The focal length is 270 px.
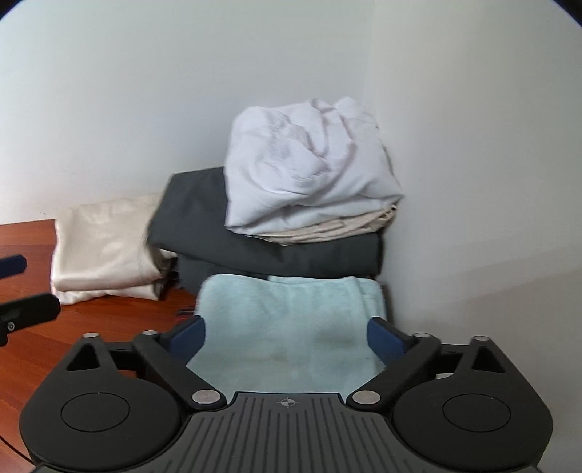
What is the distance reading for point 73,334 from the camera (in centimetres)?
34.1

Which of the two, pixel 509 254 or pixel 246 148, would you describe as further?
pixel 246 148

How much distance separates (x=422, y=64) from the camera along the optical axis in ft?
0.639

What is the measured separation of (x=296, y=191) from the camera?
0.852 ft

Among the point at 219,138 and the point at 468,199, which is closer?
the point at 468,199

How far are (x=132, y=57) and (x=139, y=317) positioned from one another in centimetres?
44.3

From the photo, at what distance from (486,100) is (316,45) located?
0.312m

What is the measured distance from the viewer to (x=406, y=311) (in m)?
0.263

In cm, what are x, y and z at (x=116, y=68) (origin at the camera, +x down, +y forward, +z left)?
(-32.9, 32.0, 30.9)

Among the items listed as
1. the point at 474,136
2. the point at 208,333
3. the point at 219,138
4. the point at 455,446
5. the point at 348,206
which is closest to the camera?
the point at 455,446

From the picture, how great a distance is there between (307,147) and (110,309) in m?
0.402

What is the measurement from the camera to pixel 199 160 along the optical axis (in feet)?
1.555

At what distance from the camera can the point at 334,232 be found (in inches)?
11.96

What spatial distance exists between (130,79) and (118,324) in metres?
0.422

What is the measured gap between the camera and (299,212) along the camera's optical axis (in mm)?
293

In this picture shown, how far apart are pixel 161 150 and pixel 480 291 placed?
1.749ft

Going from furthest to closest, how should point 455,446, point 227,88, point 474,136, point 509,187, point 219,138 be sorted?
point 219,138 > point 227,88 > point 474,136 > point 509,187 > point 455,446

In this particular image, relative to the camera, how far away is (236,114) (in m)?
0.413

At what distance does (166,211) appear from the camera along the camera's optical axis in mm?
327

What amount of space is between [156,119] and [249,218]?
0.308 meters

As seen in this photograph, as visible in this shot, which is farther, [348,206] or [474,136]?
[348,206]

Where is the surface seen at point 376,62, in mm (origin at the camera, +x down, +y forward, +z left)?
(-281, 311, -124)

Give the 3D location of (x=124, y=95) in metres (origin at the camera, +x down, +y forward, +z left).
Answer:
(-0.288, 0.362, 0.304)
